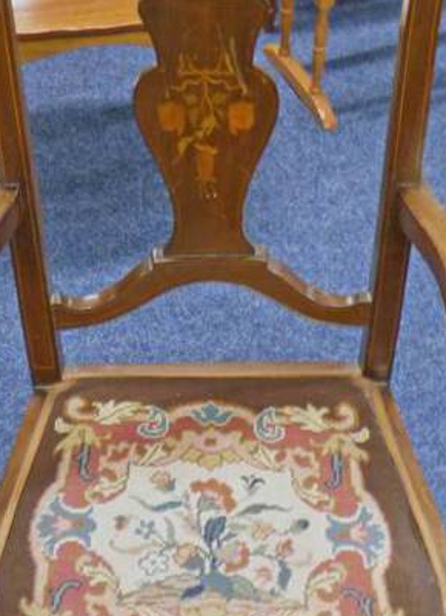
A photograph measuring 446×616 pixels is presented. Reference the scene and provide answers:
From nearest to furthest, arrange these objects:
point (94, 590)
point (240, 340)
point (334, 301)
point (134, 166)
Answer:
point (94, 590) → point (334, 301) → point (240, 340) → point (134, 166)

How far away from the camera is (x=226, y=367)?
1233 millimetres

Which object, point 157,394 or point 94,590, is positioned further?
point 157,394

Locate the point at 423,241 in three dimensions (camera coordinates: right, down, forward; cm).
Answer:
(20, -7, 100)

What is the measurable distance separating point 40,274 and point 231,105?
11.5 inches

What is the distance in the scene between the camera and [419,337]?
1856 mm

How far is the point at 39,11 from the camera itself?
6.33 feet

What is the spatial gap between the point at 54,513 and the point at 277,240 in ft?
3.70

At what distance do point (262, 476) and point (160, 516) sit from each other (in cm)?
12

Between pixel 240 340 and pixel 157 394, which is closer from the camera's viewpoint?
pixel 157 394

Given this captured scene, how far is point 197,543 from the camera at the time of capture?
1.03m

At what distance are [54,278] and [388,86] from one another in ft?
3.48

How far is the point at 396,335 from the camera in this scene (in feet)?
3.92

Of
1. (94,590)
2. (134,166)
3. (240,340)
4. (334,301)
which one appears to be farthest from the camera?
(134,166)

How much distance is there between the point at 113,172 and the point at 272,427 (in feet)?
3.98

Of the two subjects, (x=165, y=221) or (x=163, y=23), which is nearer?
(x=163, y=23)

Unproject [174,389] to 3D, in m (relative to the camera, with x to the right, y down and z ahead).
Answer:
(-0.06, 0.10, 1.21)

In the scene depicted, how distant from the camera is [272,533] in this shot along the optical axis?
104cm

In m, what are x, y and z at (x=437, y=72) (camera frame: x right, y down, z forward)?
(0.54, -0.59, 2.54)

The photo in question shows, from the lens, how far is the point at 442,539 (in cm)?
103

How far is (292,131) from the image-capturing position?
2366mm

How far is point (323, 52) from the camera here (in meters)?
2.32

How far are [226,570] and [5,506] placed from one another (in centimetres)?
25
